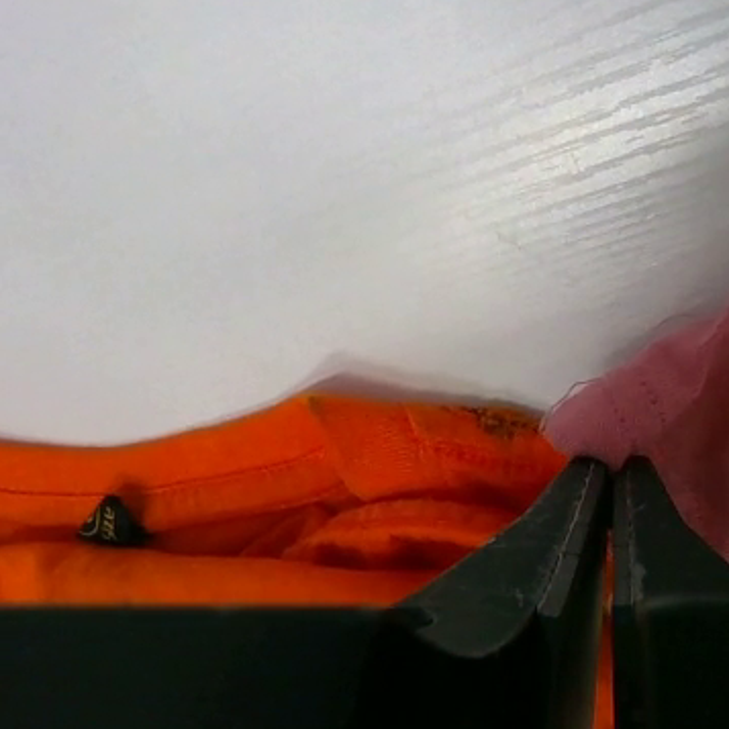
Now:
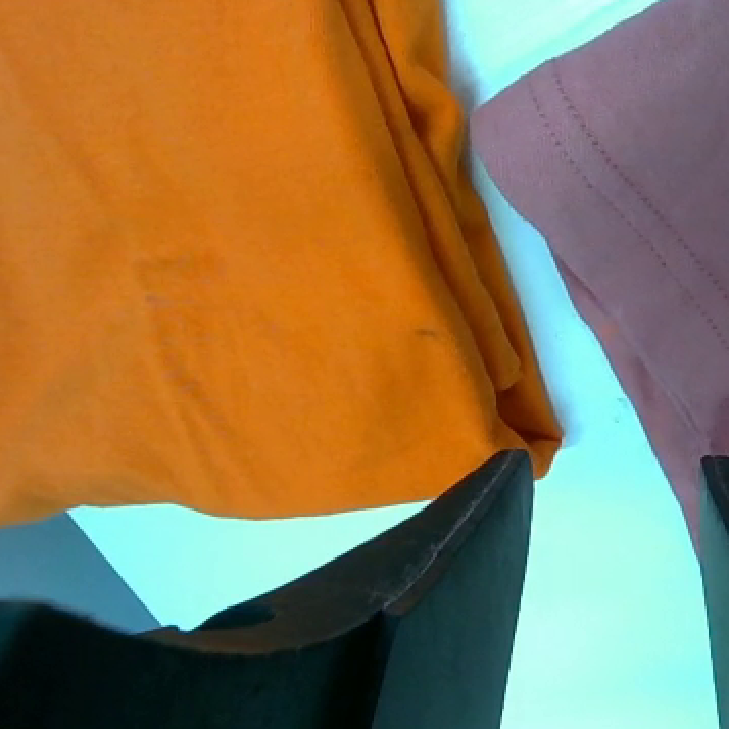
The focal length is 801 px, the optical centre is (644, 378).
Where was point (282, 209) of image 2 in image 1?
out of view
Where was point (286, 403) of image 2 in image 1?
out of view
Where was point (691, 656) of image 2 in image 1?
out of view
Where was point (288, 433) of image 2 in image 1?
out of view
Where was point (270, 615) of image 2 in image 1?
on the gripper
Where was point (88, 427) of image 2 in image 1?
out of view
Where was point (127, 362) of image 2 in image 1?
out of view
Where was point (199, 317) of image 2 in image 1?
out of view
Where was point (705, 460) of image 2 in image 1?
on the gripper
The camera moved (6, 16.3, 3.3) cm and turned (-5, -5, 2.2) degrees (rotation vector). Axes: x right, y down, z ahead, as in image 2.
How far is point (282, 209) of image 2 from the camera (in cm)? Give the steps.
Match in image 1: out of view, so can't triangulate
Depth by eye ≈ 17.7 cm
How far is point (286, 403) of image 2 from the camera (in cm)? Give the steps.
Match in image 1: out of view, so can't triangulate
Depth by eye ≈ 20.4 cm
